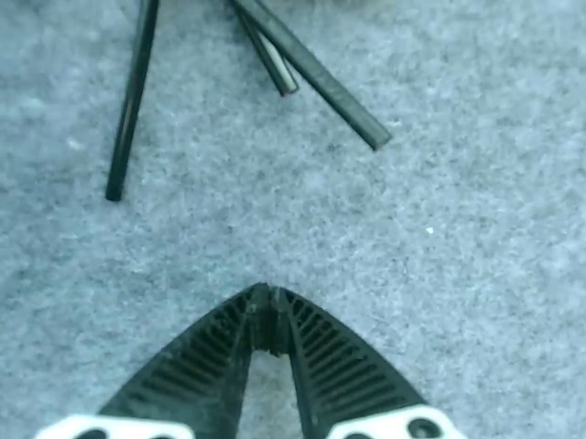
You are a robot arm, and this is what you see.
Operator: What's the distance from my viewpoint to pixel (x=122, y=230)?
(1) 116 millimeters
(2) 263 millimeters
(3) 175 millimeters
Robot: 1
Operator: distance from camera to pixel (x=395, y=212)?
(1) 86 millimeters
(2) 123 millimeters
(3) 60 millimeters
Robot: 2
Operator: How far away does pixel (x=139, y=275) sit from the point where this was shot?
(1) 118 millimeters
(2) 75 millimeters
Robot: 1
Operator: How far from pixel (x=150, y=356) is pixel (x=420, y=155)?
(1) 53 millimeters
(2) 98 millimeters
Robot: 2
